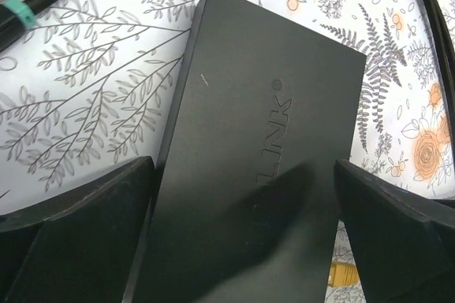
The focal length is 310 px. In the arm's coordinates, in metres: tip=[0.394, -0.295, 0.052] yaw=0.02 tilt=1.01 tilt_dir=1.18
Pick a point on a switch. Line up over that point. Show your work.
Switch: at (264, 103)
Where the gripper would land: (243, 166)
Error right in the image ≈ 0.009 m
Error up in the image ≈ 0.031 m
Image right, in the arm's axes = (cos(yaw), sin(yaw)) = (cos(0.02), sin(0.02)) = (1.000, 0.020)
Image up, in the arm's axes = (-sin(yaw), cos(yaw)) = (-0.020, 1.000)
Move = error right * image right + error up * image up = 0.009 * (1.000, 0.020) + 0.031 * (-0.020, 1.000) = (0.008, 0.031) m
Goal = tip + move = (0.394, -0.295) + (0.008, 0.031) = (0.402, -0.264) m
Distance to move = sqrt(0.008^2 + 0.031^2) = 0.032 m
Already lined up (within 0.02 m)? 0.032 >= 0.02, so no
